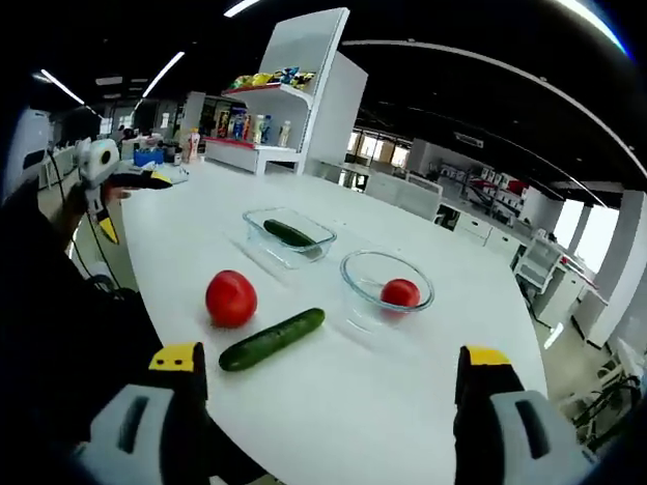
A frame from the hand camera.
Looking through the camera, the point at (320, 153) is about 3.05 metres away.
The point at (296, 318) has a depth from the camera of 0.27 metres.
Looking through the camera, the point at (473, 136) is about 4.40 metres away.
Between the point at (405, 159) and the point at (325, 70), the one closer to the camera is the point at (325, 70).
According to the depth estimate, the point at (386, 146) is 6.20 metres from the camera.
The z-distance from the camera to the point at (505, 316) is 0.40 metres.
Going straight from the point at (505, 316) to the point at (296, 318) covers 0.53 metres.
